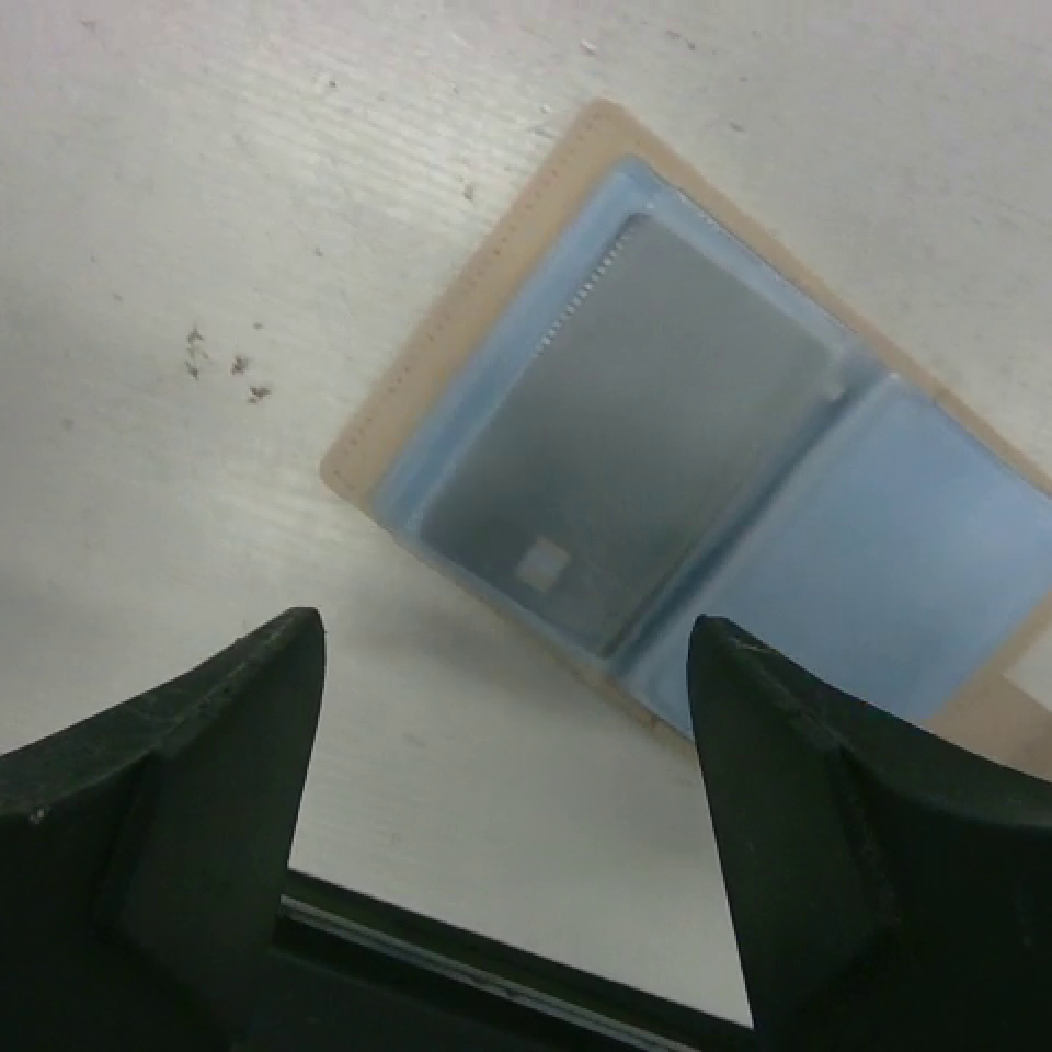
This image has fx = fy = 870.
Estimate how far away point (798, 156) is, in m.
0.188
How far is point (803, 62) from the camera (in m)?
0.184
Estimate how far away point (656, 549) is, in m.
0.197
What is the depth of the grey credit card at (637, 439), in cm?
19.4
